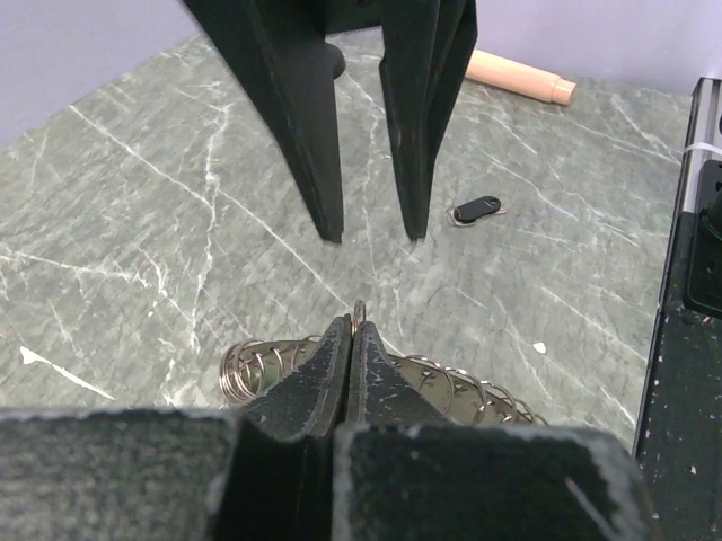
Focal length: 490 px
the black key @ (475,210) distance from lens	45.0 centimeters.
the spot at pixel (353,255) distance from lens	42.7 centimeters.
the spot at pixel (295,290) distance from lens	40.5 centimeters.
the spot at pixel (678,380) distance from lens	32.6 centimeters.
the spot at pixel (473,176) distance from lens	49.1 centimeters.
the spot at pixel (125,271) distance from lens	43.2 centimeters.
